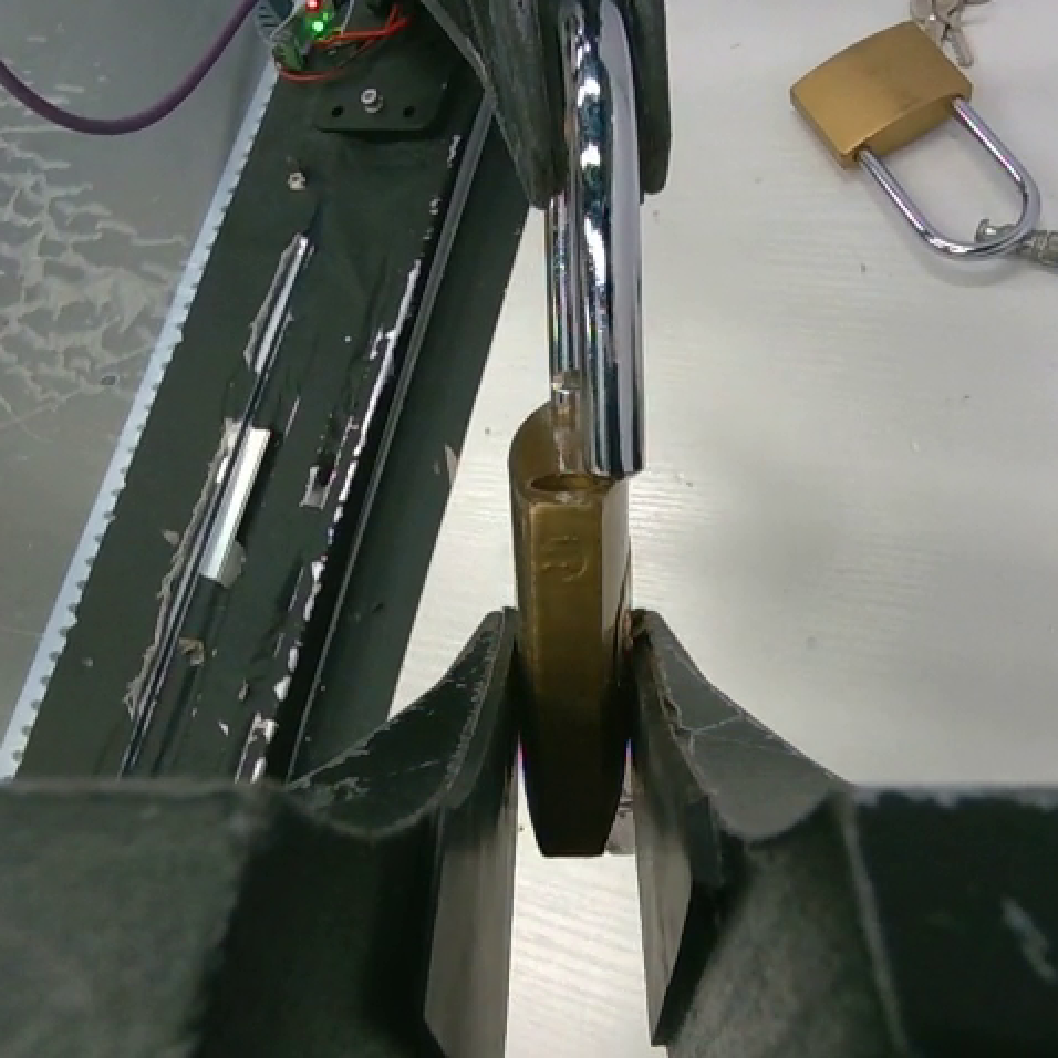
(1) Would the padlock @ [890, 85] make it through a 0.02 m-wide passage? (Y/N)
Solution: N.
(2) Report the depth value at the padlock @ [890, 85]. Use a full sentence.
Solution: Along the camera's viewing axis, the padlock @ [890, 85] is 0.341 m out.
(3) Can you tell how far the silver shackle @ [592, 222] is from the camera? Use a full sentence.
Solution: From the lens, the silver shackle @ [592, 222] is about 0.109 m away.
